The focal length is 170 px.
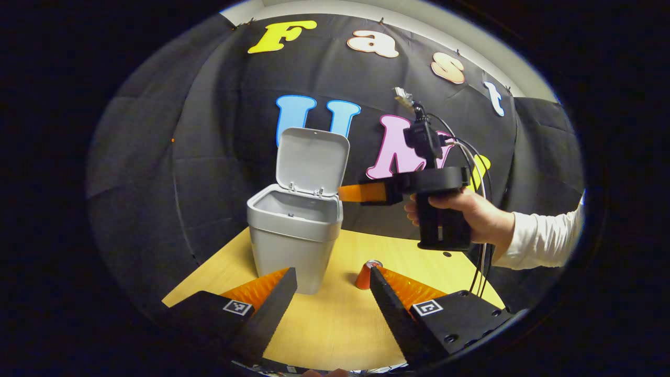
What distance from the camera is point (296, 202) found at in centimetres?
52.0

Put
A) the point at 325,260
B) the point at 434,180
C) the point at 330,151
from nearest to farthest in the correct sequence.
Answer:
the point at 434,180 → the point at 325,260 → the point at 330,151

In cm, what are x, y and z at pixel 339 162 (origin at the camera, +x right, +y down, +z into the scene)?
(1.4, -9.5, 45.9)

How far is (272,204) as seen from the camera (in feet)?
1.645

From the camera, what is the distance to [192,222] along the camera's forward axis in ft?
1.991

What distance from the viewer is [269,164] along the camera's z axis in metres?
0.689

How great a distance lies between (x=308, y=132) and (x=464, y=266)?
1004mm

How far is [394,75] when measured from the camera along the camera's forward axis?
0.495 meters

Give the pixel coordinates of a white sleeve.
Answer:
[544, 239]

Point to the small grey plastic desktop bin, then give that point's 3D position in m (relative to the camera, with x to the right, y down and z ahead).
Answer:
(296, 239), at (-0.083, 0.114, 0.342)

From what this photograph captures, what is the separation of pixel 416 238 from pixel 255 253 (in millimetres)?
830

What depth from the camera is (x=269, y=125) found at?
0.607 metres

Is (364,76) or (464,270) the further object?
(464,270)

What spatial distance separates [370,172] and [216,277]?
71.5 centimetres

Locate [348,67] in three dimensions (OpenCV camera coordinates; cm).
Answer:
(5.4, -57.4, 49.5)

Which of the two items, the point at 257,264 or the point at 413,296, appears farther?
the point at 257,264

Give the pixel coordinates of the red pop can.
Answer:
[366, 275]

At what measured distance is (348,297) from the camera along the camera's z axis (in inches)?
16.37

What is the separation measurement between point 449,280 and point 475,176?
1.901ft

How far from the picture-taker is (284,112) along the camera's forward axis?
1.899ft
